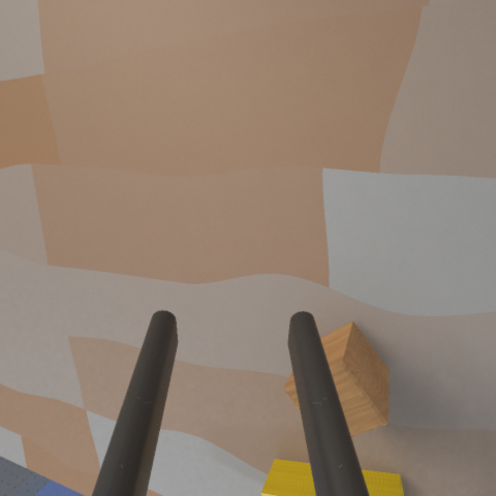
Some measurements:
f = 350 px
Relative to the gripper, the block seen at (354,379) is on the right.
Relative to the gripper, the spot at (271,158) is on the right.
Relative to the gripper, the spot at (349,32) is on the right.
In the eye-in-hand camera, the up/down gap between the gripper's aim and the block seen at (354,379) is 2.6 centimetres down.
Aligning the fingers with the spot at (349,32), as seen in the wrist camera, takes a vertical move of 9.3 centimetres up.
